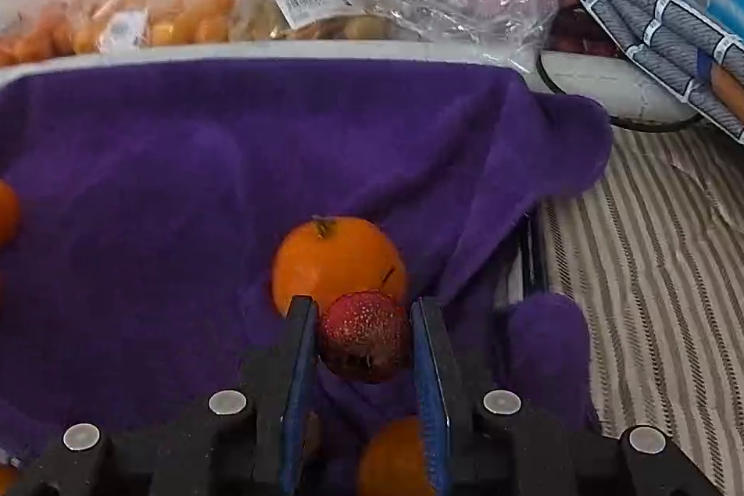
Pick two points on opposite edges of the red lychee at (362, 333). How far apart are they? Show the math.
Actual span ≈ 2.1 cm
Edges: (360, 292), (366, 379)
Apparent span = √((366 − 360)² + (379 − 292)²) = 87 px
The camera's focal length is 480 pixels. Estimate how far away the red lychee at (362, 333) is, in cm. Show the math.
Depth = focal length × actual span ÷ apparent span = 480 × 2.1 ÷ 87 = 11.6 cm
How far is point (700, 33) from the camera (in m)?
0.185
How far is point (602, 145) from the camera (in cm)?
20.1
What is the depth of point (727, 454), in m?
0.112
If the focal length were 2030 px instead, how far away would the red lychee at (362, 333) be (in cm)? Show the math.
Depth = focal length × actual span ÷ apparent span = 2030 × 2.1 ÷ 87 = 49.0 cm
